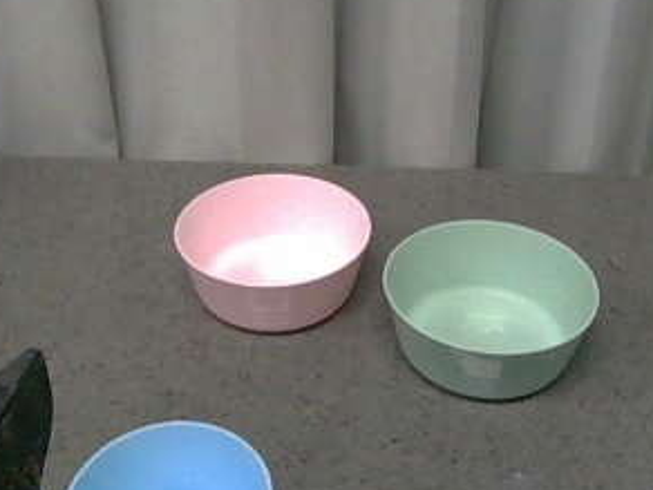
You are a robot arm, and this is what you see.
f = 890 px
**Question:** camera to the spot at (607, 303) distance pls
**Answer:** 55.6 cm

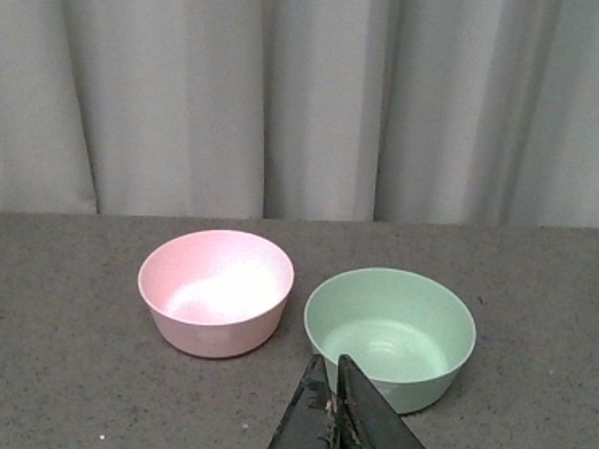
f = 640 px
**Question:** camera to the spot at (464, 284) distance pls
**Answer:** 57.1 cm

